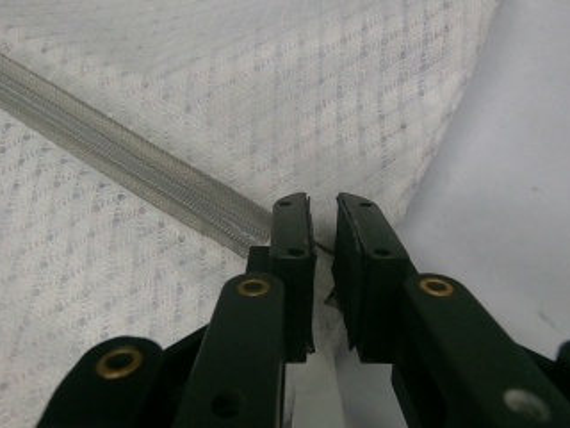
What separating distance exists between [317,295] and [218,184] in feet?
0.136

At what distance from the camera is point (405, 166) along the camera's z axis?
0.399ft

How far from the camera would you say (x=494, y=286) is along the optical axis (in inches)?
4.29

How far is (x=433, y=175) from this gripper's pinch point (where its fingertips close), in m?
0.045

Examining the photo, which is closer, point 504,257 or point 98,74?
point 504,257

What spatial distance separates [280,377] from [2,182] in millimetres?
116

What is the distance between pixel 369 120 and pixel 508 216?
2.06 inches

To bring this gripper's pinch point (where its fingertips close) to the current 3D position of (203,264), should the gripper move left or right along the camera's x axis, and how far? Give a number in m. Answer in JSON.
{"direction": "left", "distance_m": 0.031}

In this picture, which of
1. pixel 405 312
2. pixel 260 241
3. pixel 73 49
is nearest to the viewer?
pixel 405 312

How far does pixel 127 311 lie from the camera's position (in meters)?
0.097

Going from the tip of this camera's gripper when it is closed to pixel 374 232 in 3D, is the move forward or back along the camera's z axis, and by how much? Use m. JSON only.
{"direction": "back", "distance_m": 0.034}

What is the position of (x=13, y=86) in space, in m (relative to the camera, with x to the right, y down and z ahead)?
(-0.098, -0.046, 0.138)

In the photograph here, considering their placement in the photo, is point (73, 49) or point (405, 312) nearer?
point (405, 312)

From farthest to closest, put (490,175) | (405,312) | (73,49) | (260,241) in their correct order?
(73,49), (490,175), (260,241), (405,312)

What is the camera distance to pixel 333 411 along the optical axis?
0.095m

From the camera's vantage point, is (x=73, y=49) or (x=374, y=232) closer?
(x=374, y=232)

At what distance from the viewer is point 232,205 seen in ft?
0.345

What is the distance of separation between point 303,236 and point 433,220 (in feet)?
0.186

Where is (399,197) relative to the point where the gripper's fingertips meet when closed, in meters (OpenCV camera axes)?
(0.026, -0.014, 0.007)

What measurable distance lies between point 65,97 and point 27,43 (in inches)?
1.28

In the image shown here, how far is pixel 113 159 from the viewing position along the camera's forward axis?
0.115m

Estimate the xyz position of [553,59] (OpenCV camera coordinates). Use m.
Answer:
(0.099, -0.057, 0.141)

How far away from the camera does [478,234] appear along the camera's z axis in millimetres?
115

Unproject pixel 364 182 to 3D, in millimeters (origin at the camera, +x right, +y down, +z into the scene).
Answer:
(25, -10, 120)

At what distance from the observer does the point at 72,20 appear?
156mm

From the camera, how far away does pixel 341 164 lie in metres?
0.124

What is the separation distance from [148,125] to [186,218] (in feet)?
0.117
